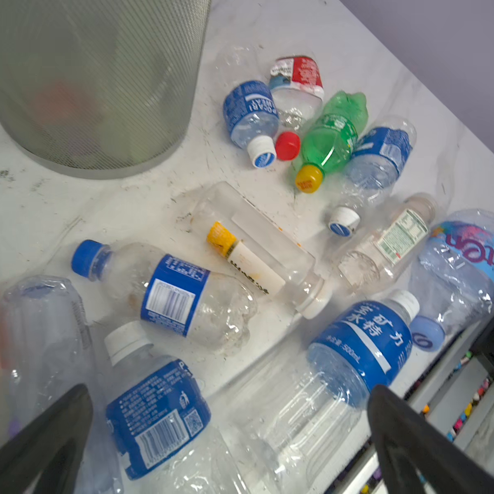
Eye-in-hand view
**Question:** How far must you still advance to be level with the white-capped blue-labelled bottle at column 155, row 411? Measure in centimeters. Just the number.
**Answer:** 5.3

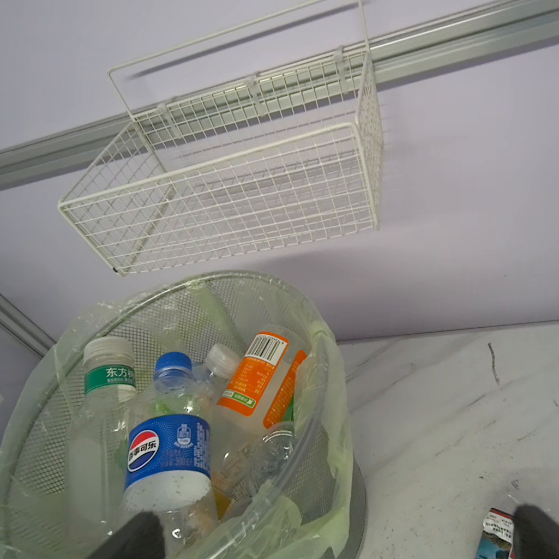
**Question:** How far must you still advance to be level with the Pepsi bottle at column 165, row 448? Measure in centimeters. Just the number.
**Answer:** 12.4

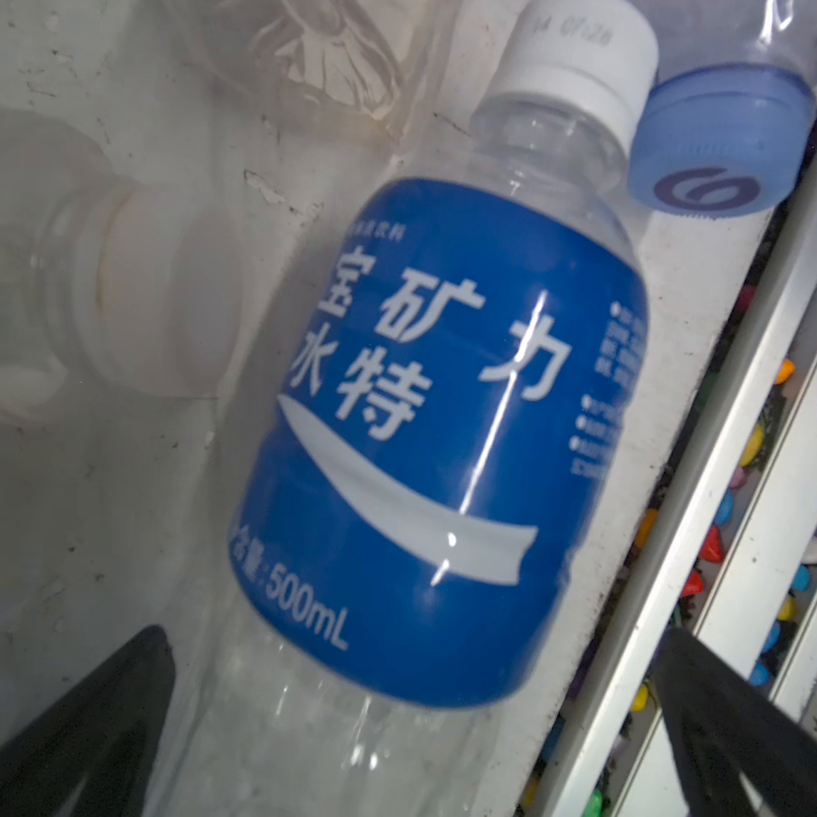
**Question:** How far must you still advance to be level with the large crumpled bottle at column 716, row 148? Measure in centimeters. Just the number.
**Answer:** 3.8

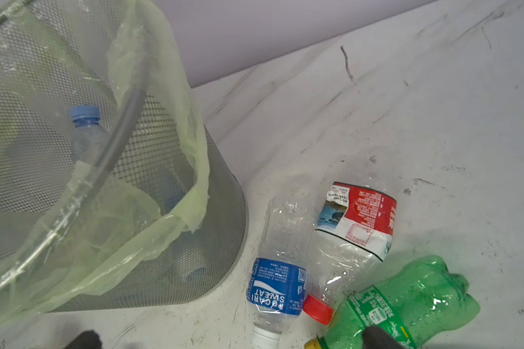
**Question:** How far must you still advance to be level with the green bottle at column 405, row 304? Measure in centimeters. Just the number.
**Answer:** 11.8

